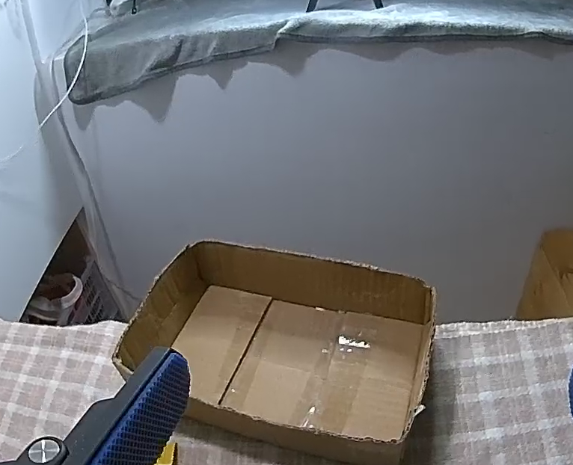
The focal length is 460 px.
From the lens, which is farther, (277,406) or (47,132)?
(47,132)

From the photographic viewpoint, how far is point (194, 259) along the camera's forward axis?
487 mm

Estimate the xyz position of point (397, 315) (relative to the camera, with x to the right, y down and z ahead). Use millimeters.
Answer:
(107, 82, 435)

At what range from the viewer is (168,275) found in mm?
453

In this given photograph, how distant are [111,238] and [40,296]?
209 mm

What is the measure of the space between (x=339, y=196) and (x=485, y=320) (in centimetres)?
51.0

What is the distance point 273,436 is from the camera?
0.339 m

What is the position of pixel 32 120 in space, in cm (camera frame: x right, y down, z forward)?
(-46.8, -19.3, 72.7)

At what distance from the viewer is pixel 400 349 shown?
41.2cm

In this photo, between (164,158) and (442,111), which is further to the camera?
(164,158)

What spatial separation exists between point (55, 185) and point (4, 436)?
54.7 cm

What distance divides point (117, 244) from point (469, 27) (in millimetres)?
822

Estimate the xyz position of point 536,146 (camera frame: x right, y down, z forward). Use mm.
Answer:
(447, -158, 735)

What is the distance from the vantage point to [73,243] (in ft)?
3.131

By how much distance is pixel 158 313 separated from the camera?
437mm

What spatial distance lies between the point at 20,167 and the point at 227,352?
536 millimetres

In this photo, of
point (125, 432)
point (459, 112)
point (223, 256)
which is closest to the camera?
point (125, 432)

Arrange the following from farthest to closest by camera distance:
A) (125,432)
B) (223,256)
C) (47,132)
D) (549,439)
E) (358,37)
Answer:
(47,132), (358,37), (223,256), (549,439), (125,432)

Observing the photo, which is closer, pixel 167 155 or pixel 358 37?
pixel 358 37

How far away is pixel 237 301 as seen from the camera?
485 mm

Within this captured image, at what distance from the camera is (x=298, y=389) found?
395 mm

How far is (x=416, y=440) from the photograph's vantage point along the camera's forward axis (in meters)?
0.345

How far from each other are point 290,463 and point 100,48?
690 millimetres
